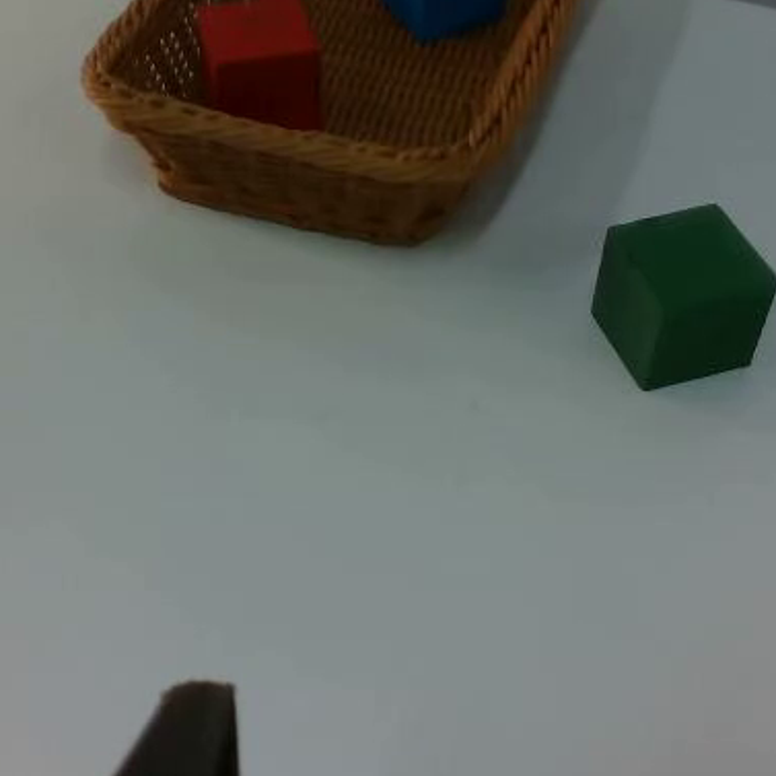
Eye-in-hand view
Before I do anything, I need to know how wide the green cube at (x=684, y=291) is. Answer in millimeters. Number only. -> 73
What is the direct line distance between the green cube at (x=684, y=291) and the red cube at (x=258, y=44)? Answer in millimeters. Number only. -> 225
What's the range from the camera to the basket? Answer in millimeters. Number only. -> 621
